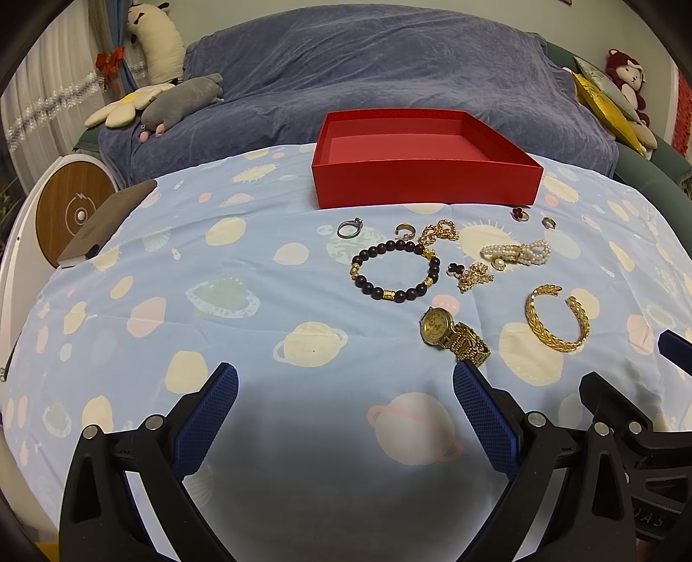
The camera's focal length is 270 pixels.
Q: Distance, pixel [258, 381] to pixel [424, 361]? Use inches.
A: 3.9in.
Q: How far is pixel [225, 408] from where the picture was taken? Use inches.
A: 3.8in.
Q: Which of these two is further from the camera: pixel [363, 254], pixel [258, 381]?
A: Pixel [363, 254].
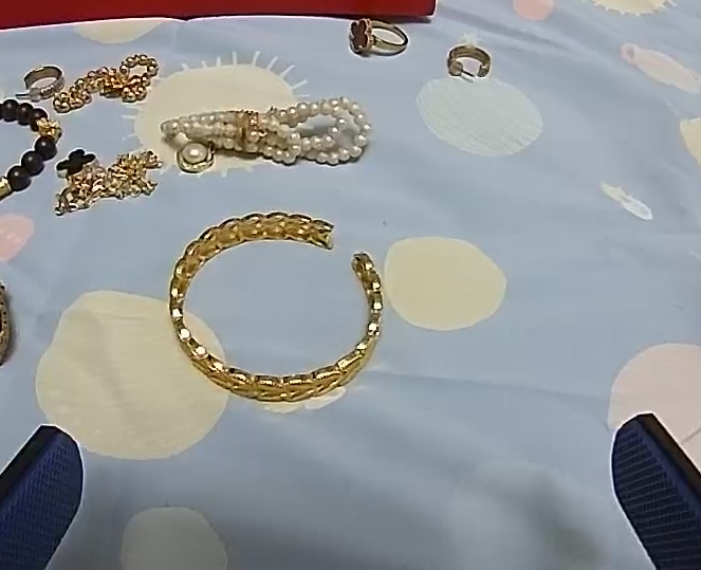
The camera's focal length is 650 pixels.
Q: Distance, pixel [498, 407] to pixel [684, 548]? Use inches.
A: 3.1in.
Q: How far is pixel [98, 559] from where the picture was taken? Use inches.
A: 5.3in.
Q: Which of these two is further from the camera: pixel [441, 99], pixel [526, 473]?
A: Pixel [441, 99].
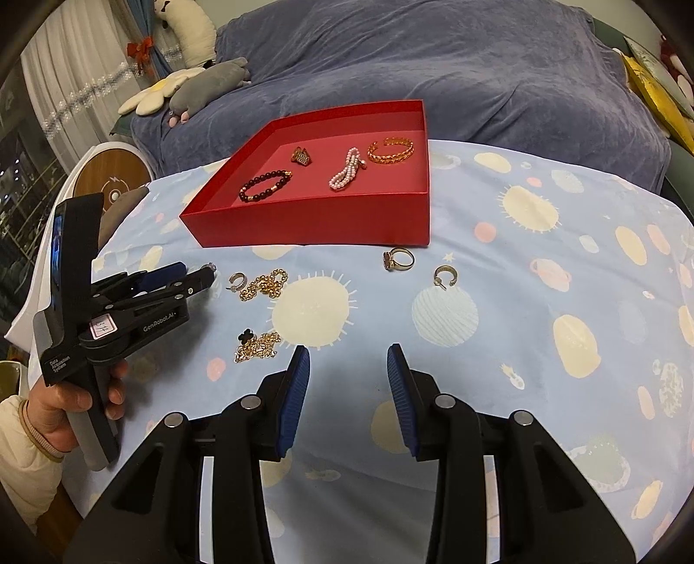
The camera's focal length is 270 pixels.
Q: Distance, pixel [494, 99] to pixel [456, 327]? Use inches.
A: 27.9in.
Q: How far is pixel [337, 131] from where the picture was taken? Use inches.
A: 14.1in.
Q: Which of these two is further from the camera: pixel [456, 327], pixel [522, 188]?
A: Pixel [522, 188].
